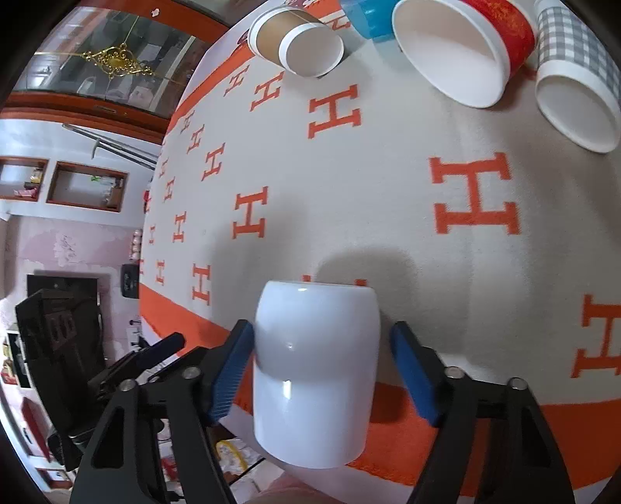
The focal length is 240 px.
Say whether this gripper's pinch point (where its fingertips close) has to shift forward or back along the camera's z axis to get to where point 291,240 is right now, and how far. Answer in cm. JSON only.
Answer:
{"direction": "forward", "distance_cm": 4.8}

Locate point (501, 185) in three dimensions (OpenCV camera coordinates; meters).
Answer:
(0.097, -0.043, 0.095)

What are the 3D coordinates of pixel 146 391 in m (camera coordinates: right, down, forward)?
(-0.065, 0.047, 0.063)

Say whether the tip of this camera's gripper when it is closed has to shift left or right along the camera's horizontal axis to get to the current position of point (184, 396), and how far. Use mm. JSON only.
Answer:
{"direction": "left", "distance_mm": 45}

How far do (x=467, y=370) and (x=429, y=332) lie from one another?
1.25 inches

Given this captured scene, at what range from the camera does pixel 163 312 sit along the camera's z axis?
1.138 ft

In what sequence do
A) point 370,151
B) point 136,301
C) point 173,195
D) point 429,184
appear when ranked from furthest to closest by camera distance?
point 136,301
point 173,195
point 370,151
point 429,184

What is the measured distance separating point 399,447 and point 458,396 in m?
0.093

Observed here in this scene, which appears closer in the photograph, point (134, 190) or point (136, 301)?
point (134, 190)

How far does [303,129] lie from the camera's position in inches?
7.01

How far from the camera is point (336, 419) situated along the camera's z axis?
0.092 metres

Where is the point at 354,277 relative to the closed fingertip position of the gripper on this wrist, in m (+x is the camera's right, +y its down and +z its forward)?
(0.020, -0.030, 0.016)

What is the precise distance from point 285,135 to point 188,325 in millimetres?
259

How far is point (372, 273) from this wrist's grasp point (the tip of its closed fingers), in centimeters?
4.5

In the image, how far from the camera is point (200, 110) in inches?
13.23

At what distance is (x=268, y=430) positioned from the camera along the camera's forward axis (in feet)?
0.317

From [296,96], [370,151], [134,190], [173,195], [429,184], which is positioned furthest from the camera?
[134,190]

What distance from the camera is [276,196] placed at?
0.190 metres

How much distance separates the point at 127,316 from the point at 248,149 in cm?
181.2

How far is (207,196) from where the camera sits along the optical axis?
0.264m

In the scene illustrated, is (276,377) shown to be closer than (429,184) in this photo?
Yes

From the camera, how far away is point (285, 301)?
4.02 inches

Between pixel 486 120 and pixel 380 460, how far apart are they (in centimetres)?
23.2

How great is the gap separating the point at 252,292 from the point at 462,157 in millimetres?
187

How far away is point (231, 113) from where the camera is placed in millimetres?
257

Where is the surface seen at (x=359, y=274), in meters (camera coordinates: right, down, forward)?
(0.024, 0.005, 0.143)

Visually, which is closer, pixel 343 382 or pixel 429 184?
pixel 343 382
